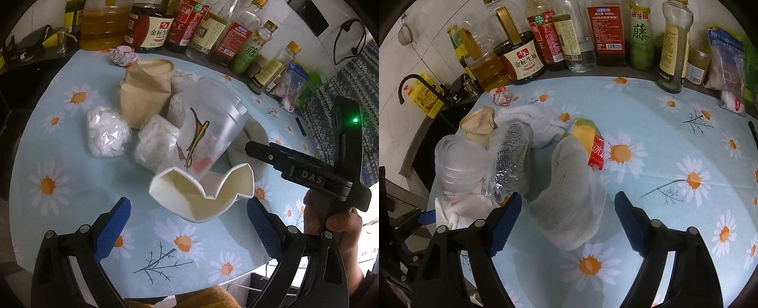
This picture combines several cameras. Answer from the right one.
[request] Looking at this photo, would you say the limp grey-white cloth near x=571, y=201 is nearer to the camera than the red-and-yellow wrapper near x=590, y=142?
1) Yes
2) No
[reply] 1) Yes
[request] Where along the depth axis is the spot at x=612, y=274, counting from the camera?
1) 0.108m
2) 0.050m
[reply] 1) 0.108m
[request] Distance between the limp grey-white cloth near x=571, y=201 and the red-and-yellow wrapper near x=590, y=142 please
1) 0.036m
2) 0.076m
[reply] 2) 0.076m
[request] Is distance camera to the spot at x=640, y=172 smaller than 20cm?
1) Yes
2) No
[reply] 1) Yes
